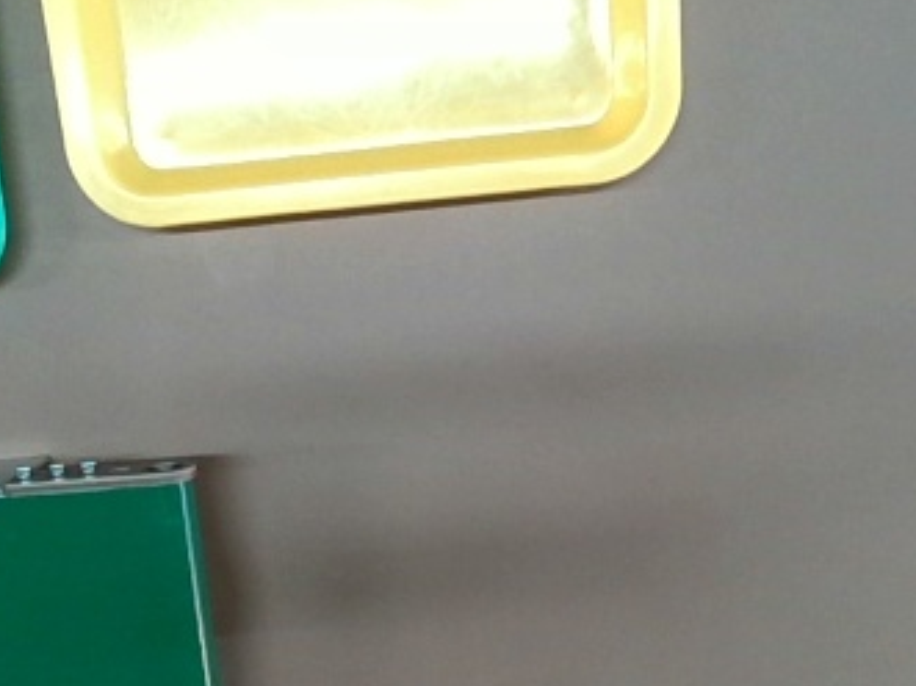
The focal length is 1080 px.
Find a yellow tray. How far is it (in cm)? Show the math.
Position in the image: (308, 17)
Endpoints: (48, 24), (676, 24)
Size in the image = 676 - 48 = 628 px
Physical size ≈ 26.4 cm
Depth = focal length × physical size / size in the image = 1080 × 26.4 / 628 = 45.4 cm
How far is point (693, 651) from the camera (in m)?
0.54
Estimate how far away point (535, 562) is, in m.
0.54
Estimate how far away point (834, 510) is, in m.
0.52
